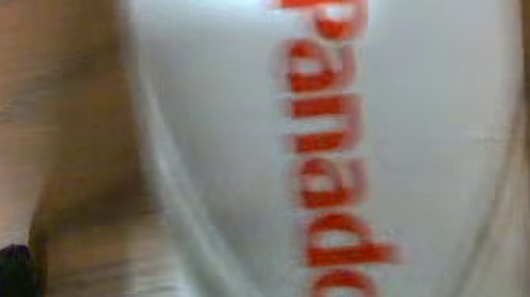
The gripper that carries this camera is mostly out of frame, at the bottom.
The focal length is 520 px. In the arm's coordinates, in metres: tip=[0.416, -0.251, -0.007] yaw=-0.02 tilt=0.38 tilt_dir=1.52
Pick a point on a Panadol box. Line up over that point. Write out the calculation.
Panadol box: pixel (323, 121)
Where the gripper would land: (285, 291)
Gap right in the picture ≈ 0.005 m
Gap up in the picture ≈ 0.033 m
Picture right, in the arm's axes = (cos(yaw), sin(yaw)) = (cos(-0.02), sin(-0.02)) = (1.000, -0.020)
Picture up, in the arm's axes = (-sin(yaw), cos(yaw)) = (0.020, 1.000)
Move = gap right * picture right + gap up * picture up = 0.005 * (1.000, -0.020) + 0.033 * (0.020, 1.000) = (0.006, 0.033) m
New position = tip + move = (0.416, -0.251) + (0.006, 0.033) = (0.422, -0.218) m
Length of the move = sqrt(0.006^2 + 0.033^2) = 0.034 m
Lined up before moving (within 0.02 m)? 0.034 >= 0.02, so no
